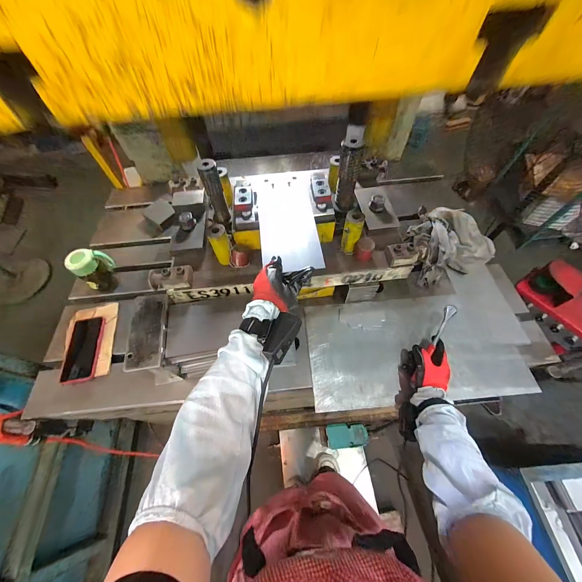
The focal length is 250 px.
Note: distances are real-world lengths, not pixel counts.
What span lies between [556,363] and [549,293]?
0.520 meters

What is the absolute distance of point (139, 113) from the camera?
0.169m

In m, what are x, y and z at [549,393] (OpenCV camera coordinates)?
(1.502, 0.596, 1.473)

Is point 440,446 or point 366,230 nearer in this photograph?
point 440,446

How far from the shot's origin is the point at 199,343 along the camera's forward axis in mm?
562

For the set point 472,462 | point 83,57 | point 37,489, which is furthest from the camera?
point 37,489

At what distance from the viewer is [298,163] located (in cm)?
136.2

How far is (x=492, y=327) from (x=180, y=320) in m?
0.762

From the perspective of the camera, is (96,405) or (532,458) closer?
(96,405)

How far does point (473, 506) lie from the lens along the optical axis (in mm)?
296

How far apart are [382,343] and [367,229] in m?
0.285

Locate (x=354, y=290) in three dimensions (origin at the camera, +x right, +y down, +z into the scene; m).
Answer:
(0.161, -0.002, 0.645)

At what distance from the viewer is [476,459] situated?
1.192ft

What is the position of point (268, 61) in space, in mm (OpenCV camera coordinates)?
(-14, -138, 152)

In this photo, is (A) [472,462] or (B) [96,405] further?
(B) [96,405]

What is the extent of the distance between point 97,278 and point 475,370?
1012mm

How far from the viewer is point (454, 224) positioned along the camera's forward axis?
2.484 ft

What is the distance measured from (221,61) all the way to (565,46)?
0.710 feet

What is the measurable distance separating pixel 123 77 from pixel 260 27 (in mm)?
87

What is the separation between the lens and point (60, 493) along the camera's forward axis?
37.16 inches

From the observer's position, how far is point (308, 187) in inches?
23.96

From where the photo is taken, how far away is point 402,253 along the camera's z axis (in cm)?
56.6

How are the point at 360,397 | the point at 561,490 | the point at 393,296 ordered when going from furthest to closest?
the point at 561,490 → the point at 393,296 → the point at 360,397
